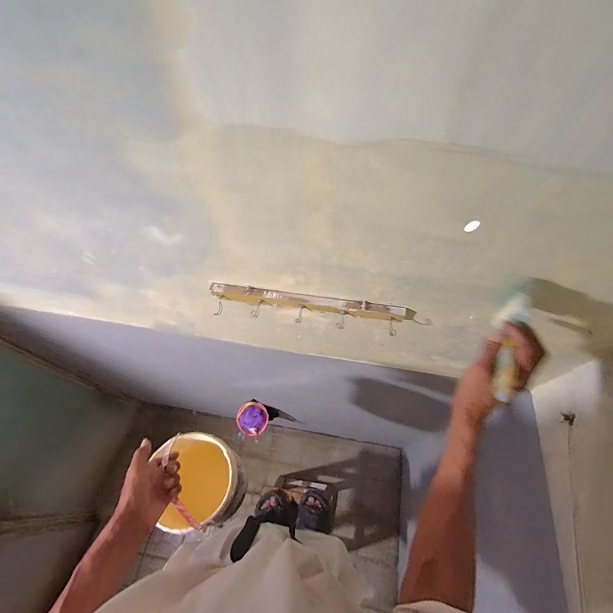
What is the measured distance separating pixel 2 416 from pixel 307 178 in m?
1.72

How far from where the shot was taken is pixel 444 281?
0.52 m

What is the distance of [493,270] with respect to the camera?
476 millimetres

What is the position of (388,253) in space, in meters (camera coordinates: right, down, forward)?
(0.124, -0.080, 0.472)

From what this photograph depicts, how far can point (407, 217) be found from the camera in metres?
0.41

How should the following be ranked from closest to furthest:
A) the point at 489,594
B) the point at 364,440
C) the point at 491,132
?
the point at 491,132 → the point at 489,594 → the point at 364,440

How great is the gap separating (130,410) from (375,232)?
1.88m

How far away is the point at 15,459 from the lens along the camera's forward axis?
1.39m

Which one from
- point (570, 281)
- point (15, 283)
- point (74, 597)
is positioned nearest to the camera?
point (74, 597)

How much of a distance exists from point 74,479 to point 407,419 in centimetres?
167.6

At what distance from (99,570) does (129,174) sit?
51.1cm

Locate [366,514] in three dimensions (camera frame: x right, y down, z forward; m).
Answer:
(0.344, 1.188, 1.795)

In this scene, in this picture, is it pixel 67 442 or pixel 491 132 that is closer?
pixel 491 132

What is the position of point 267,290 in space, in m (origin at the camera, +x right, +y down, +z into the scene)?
(-0.078, -0.033, 0.631)

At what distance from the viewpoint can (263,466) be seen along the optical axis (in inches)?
77.29

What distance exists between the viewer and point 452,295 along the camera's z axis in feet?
1.81

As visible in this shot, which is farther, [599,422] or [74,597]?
[599,422]

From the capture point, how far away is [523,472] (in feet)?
3.07

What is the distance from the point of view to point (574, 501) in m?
0.64

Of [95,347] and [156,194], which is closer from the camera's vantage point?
[156,194]

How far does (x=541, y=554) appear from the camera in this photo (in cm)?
81.9

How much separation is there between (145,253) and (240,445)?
1743 millimetres

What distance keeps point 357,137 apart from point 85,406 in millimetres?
1870
